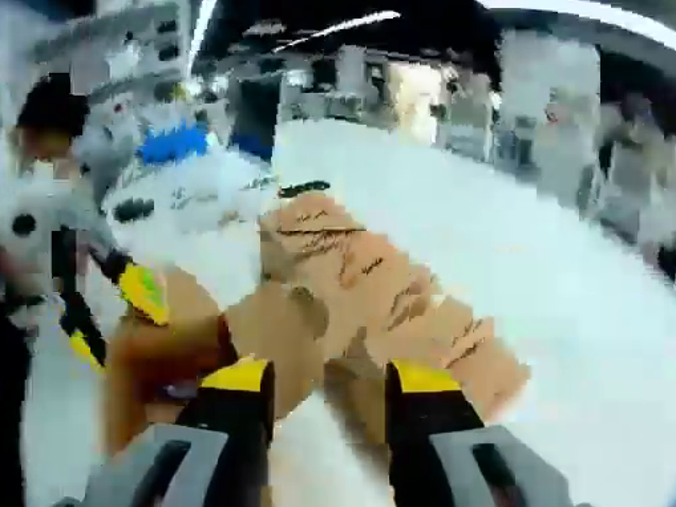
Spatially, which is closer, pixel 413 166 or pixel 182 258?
pixel 182 258

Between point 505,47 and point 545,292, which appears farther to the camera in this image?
point 505,47

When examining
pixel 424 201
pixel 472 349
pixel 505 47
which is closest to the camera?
pixel 472 349

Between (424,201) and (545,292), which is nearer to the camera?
(545,292)

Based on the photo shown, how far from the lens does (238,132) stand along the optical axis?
75.3cm

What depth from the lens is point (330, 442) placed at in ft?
0.597

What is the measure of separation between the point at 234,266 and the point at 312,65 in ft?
18.041

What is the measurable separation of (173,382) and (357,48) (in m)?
5.595

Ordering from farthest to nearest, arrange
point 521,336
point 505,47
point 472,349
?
point 505,47, point 521,336, point 472,349

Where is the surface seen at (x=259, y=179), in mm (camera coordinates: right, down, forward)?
(-178, -166, 603)

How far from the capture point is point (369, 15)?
334.2cm

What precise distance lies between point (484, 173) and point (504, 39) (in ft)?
15.214

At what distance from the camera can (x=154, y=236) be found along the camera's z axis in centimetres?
41.0

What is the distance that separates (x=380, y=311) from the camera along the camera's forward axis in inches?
7.46

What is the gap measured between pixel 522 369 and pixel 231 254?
1.212 feet

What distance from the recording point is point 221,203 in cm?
44.4

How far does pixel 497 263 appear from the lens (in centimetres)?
37.9

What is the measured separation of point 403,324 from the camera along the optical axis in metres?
0.180

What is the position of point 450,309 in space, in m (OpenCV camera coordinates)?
(0.081, 0.042, 0.189)

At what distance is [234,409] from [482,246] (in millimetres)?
440

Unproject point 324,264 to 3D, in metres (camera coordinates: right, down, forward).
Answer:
(-0.011, 0.009, 0.232)

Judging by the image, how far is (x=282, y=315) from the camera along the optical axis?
0.584ft

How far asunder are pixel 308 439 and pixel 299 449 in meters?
0.011
